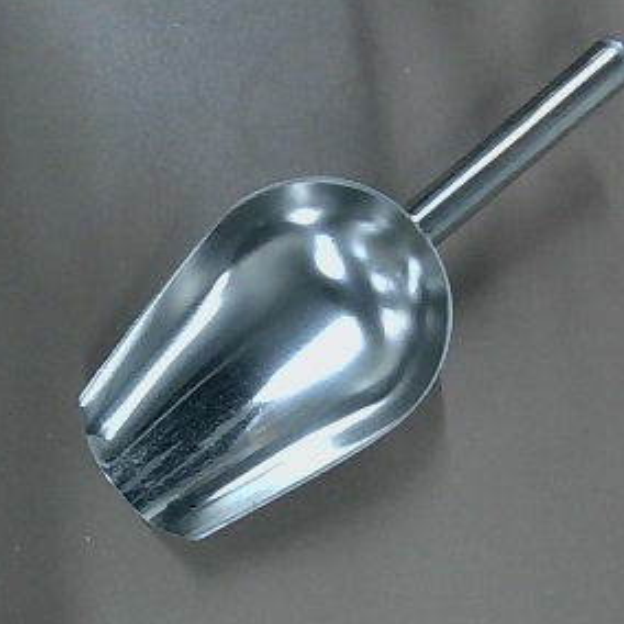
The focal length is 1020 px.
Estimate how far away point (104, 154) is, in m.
0.40
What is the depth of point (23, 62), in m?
0.40
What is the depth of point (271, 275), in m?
0.37
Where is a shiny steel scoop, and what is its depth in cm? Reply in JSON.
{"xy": [291, 341], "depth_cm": 36.8}
